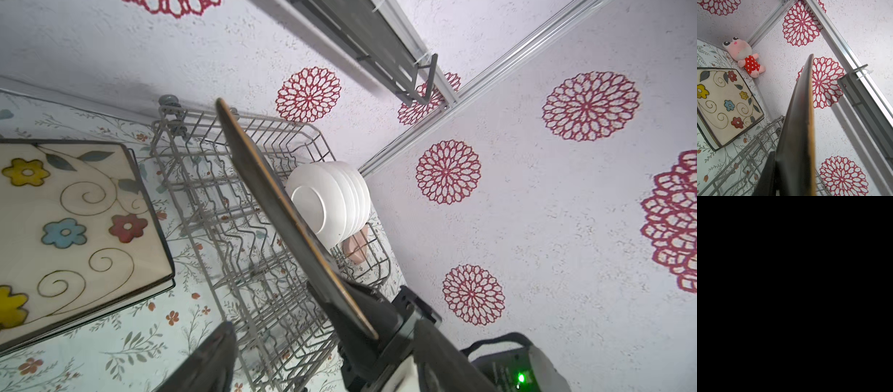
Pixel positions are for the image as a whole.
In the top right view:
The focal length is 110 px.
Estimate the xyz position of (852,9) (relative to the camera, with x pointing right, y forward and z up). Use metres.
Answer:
(0.220, 0.440, 0.319)

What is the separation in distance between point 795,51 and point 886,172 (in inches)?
21.85

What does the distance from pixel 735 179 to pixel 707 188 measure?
0.215 ft

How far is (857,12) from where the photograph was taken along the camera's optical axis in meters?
0.43

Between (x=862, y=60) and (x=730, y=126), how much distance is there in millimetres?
495

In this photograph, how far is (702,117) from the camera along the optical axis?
23.3cm

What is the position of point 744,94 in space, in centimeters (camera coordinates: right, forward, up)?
(-19.3, 40.4, 1.4)

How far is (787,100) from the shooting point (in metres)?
0.54

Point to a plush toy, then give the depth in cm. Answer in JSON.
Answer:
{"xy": [745, 57], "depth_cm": 50.1}

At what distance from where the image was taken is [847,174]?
461 mm

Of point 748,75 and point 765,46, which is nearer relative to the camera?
point 748,75

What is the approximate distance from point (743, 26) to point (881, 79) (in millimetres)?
623

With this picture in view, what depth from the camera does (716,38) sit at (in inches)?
19.14

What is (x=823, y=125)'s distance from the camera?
19.23 inches

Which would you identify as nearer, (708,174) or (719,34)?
(708,174)

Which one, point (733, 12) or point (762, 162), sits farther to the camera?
point (733, 12)

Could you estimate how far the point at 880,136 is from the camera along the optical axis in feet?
1.04

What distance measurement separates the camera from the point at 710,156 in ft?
0.82

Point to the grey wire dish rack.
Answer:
(737, 163)

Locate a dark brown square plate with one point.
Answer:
[798,127]
